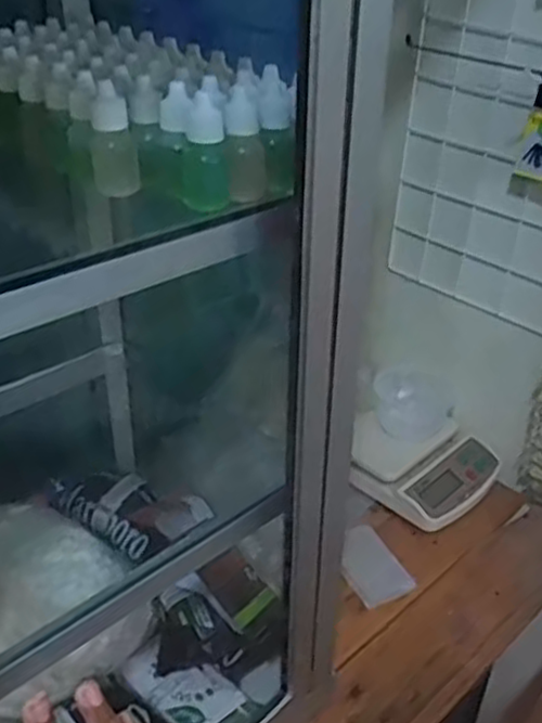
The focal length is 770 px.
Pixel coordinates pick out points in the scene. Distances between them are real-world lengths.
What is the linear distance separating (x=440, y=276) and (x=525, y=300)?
0.106 meters

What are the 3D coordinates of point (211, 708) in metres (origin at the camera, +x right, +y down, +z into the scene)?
(-0.045, 0.269, 0.597)

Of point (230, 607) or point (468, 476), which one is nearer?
point (230, 607)

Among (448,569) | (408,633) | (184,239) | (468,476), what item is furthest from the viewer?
(468,476)

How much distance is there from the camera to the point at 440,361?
92.5cm

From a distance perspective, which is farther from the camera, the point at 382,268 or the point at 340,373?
the point at 382,268

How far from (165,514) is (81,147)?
1.045 ft

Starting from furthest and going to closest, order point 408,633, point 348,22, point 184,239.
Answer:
point 408,633 > point 184,239 > point 348,22

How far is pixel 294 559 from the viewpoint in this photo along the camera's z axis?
52.6cm

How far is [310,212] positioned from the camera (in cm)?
39.9

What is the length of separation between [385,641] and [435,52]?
583mm

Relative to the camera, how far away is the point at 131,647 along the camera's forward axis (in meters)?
0.636

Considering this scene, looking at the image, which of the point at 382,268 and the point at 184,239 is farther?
the point at 382,268

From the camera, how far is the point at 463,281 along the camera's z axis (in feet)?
2.855

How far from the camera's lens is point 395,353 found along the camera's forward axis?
0.953m

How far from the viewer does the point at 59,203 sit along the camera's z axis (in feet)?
1.488

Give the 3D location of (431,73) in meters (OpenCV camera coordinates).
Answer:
(0.166, -0.296, 0.784)

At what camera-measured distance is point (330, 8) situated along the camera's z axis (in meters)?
0.350

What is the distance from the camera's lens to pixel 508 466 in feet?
3.014

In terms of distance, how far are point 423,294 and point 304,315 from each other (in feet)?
1.658

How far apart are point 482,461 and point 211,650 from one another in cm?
44.2

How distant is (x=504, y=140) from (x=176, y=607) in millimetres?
542

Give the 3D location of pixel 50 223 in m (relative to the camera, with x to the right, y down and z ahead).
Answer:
(-0.131, -0.082, 0.470)
